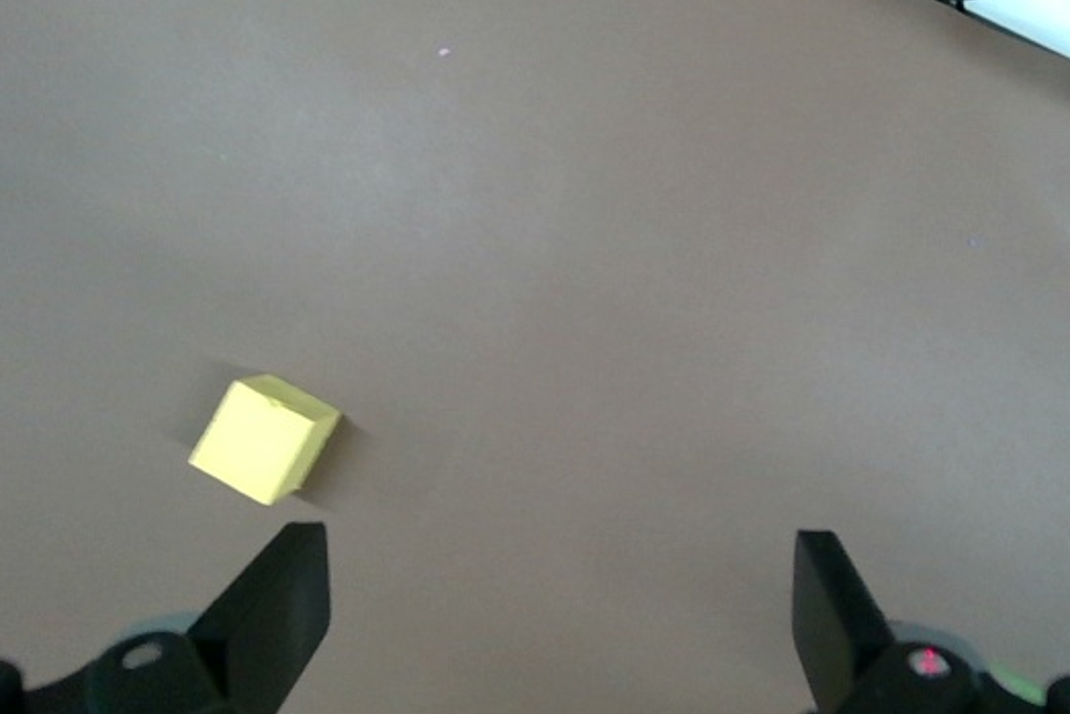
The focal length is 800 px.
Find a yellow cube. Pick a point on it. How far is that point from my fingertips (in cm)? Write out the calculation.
Where the fingertips would meet: pixel (562, 572), depth ≈ 16.4 cm
Yellow cube: pixel (262, 442), depth ≈ 52.2 cm
Ahead = object depth − fingertip depth = 52.2 − 16.4 = 35.8 cm
Right of the fingertips ≈ -22.0 cm
Down from the fingertips ≈ 5.0 cm
Straight-line distance = √(ahead² + right² + down²) = √(35.8² + (-22.0)² + 5.0²) = 42.3 cm
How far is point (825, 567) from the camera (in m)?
0.13
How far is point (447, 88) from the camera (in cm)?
59.2
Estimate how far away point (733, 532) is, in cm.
58.7
